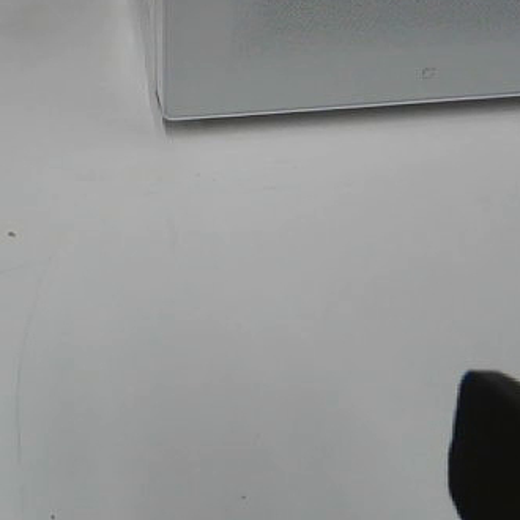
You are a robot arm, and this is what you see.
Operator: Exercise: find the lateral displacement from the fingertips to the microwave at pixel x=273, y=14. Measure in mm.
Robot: It's 82 mm right.
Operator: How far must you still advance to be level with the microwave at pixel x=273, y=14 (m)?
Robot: Approx. 0.390 m.
